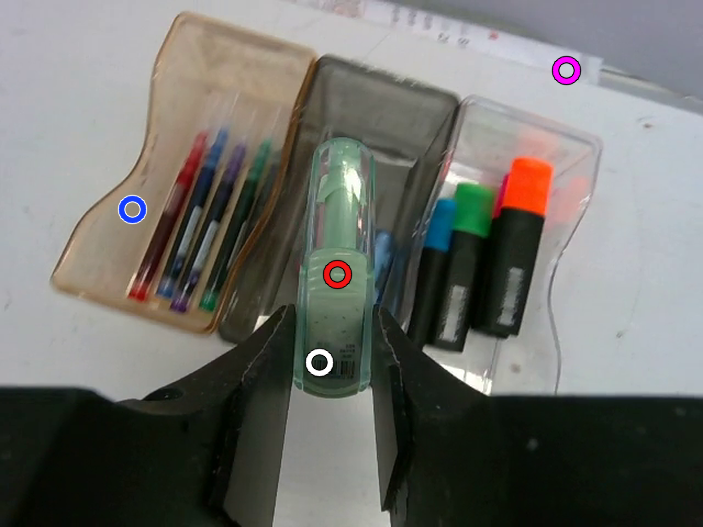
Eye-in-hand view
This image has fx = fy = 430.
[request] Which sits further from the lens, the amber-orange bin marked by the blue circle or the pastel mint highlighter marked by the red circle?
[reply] the amber-orange bin
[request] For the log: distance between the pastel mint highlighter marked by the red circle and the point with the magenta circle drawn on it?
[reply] approx. 299mm
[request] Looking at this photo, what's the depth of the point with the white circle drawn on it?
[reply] approx. 138mm
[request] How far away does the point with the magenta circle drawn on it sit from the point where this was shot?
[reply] approx. 329mm
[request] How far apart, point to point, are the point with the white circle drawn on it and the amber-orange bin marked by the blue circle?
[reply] approx. 162mm
